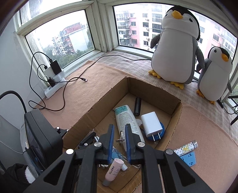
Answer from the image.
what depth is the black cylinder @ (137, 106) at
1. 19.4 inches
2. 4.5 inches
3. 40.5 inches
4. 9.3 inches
4
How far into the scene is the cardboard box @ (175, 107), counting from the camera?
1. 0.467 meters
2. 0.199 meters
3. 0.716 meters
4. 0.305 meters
2
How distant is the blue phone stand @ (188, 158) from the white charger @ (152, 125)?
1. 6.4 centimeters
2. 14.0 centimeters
2
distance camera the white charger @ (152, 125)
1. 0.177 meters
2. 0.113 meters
1
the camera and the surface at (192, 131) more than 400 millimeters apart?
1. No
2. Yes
1
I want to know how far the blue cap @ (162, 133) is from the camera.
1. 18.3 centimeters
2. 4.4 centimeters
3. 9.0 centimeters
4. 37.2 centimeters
1
